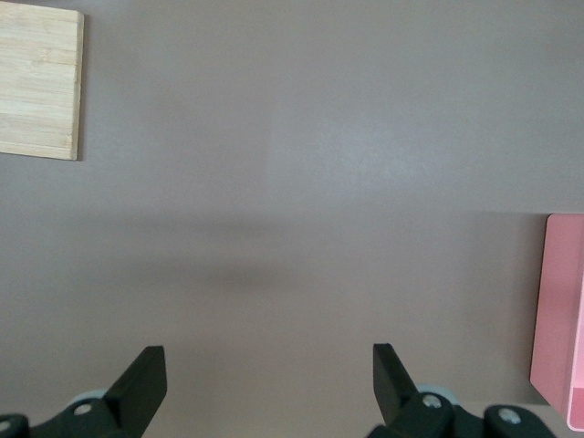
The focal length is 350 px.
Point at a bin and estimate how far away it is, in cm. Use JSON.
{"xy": [558, 310], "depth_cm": 53.9}
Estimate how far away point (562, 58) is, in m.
0.56
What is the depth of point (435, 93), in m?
0.57
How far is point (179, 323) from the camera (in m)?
0.63
